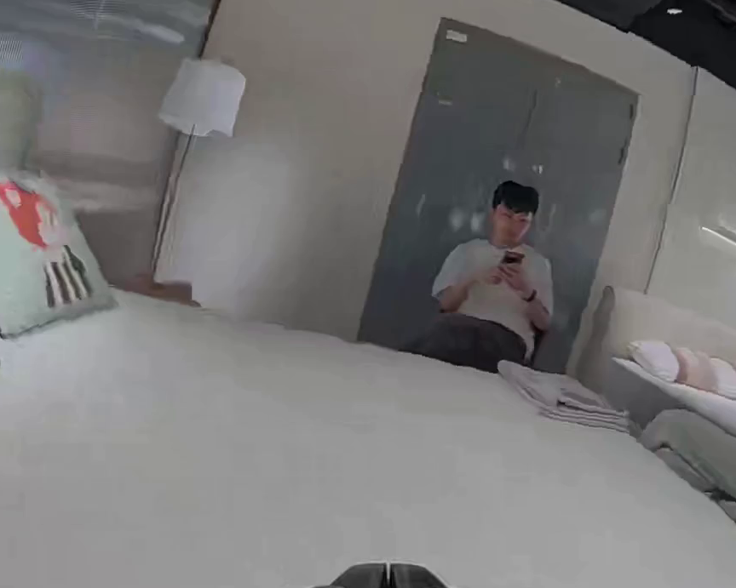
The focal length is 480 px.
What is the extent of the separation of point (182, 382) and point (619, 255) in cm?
303.7

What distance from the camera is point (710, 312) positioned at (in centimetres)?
306.9

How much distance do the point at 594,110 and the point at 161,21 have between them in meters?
2.653

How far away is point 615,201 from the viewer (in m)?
2.972

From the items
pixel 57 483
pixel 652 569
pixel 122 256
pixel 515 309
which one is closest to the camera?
pixel 57 483

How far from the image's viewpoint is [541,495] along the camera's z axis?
2.256 feet

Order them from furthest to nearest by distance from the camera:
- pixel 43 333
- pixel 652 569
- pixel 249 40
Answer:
pixel 249 40 → pixel 43 333 → pixel 652 569

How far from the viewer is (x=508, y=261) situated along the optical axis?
1.839 metres

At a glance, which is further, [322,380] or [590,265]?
[590,265]

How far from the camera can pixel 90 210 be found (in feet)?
6.707

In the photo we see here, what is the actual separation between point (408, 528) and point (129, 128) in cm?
237.8

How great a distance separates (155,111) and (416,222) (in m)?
1.653

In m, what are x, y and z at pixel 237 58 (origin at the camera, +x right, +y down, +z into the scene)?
(-0.815, -1.485, 2.763)

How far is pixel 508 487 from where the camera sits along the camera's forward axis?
27.38 inches

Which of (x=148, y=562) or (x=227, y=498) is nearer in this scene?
(x=148, y=562)

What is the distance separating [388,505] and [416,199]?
8.293 feet

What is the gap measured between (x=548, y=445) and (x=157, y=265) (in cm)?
262.5

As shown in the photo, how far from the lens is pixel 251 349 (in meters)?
1.098

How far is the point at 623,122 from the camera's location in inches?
114.15

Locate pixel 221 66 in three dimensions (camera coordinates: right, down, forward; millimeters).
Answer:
(-668, -1048, 2019)

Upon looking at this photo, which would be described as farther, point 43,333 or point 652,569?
point 43,333

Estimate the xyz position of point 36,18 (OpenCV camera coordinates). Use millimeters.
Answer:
(-1419, -1240, 1575)

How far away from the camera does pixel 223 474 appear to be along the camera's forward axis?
21.75 inches
